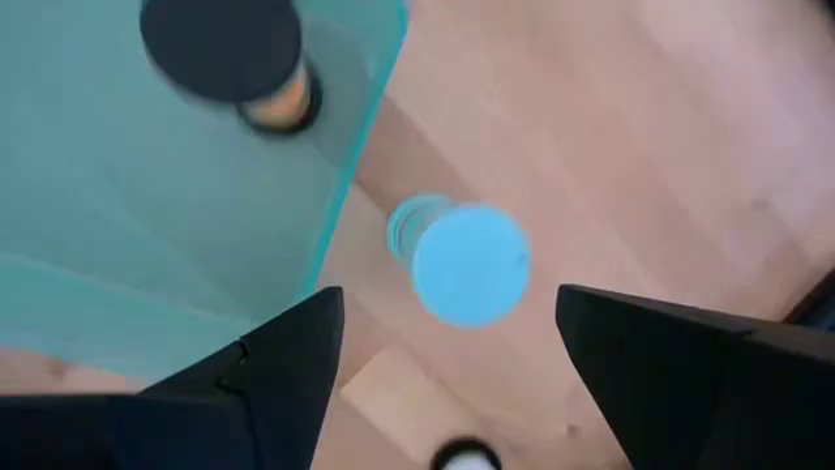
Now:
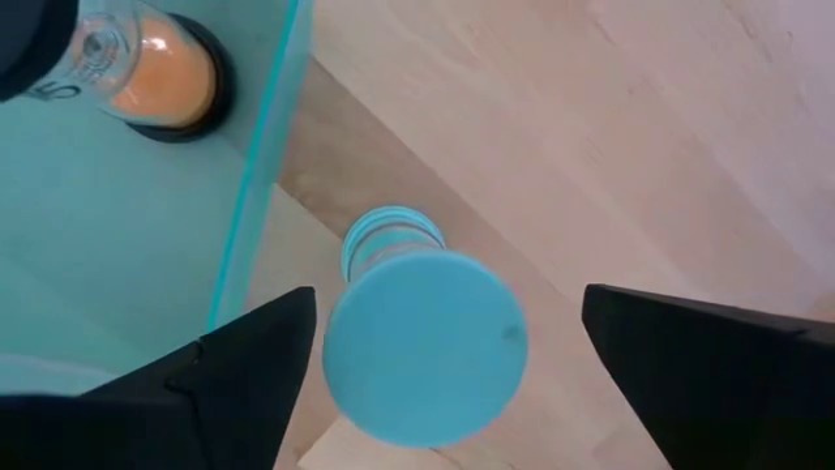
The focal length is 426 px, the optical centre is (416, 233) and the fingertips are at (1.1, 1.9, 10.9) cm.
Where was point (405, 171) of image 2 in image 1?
[437, 169]
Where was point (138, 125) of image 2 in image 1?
[254, 125]
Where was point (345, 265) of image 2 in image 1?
[391, 237]
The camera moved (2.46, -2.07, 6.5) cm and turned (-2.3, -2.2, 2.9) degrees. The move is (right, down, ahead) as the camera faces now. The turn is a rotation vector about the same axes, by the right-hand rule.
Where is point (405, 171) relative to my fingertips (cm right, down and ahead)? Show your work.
Same point in image 1: (437, 169)
Lens distortion: small
Without the rotation = (437, 169) rotated by (2.3, 2.2, -2.9) degrees = (450, 150)
Shift in x = 450 − 405 = 45 px
Pixels from centre = 450 − 416 = 34 px
Depth = (focal length × move right − pixels from centre × move ahead) ÷ shift = (426 × 2.46 − 34 × 6.5) ÷ 45 = (1047.96 − 221) ÷ 45 = 826.96 ÷ 45 = 18.4 cm
Right of the camera = (x − centre x) × depth ÷ focal length = (405 − 416) × 18.4 ÷ 426 = -0.5 cm
Down from the camera = (y − centre y) × depth ÷ focal length = (171 − 233) × 18.4 ÷ 426 = -2.7 cm
Offset = (right, down, depth) − fingertips = (-0.5, -2.7, 18.4) − (1.1, 1.9, 10.9) = (-1.6, -4.6, 7.5) cm
Between the fingers? no
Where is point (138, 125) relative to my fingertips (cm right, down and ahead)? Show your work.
Same point in image 1: (254, 125)
Lens distortion: small
Without the rotation = (254, 125) rotated by (2.3, 2.2, -2.9) degrees = (265, 116)
Shift in x = 265 − 138 = 127 px
Pixels from centre = 265 − 416 = -151 px
Depth = (focal length × move right − pixels from centre × move ahead) ÷ shift = (426 × 2.46 − (-151) × 6.5) ÷ 127 = (1047.96 − (-981.5)) ÷ 127 = 2029.46 ÷ 127 = 16.0 cm
Right of the camera ≈ -10.6 cm
Down from the camera ≈ -4.1 cm
Offset = (right, down, depth) − fingertips = (-10.6, -4.1, 16.0) − (1.1, 1.9, 10.9) = (-11.7, -6.0, 5.1) cm
Between the fingers? no
